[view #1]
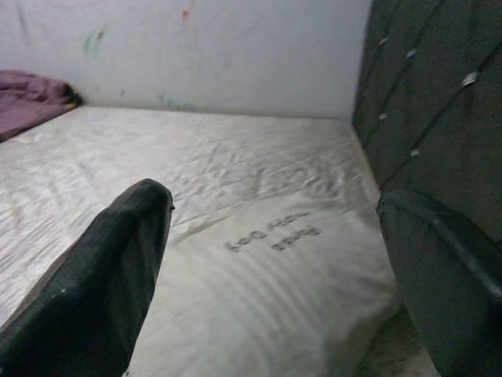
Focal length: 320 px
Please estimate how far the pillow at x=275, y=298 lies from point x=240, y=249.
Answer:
Best guess: 3.4 in.
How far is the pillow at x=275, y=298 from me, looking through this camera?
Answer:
14.4 in from the camera.
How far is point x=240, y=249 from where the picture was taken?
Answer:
Roughly 16.8 in from the viewpoint.
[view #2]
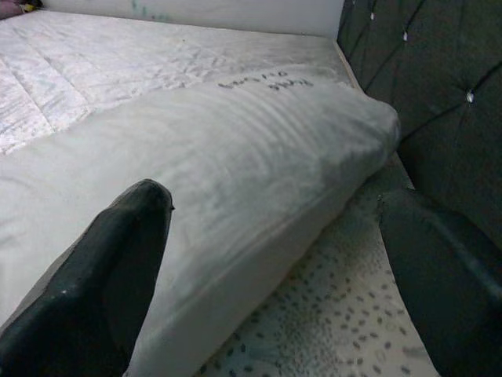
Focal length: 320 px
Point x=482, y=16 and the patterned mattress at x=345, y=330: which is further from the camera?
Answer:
Point x=482, y=16, it's more distant.
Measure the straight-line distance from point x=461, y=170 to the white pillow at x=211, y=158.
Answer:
About 13.0 in apart.
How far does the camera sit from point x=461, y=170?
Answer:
I'd estimate 16.2 in.
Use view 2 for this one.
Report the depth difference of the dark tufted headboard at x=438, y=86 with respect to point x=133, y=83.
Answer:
Close to -12.4 in.
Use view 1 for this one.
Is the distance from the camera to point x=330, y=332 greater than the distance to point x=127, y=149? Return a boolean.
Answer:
False
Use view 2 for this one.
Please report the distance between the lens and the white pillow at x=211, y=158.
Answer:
Its depth is about 11.7 in.
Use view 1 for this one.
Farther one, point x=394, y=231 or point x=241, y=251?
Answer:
Point x=241, y=251.
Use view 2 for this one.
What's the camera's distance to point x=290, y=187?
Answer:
Point x=290, y=187 sits about 12.4 in away.
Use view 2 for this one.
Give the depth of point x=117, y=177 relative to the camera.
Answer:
It's 10.6 in away.
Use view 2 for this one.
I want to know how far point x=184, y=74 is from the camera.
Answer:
The depth is 34.3 in.
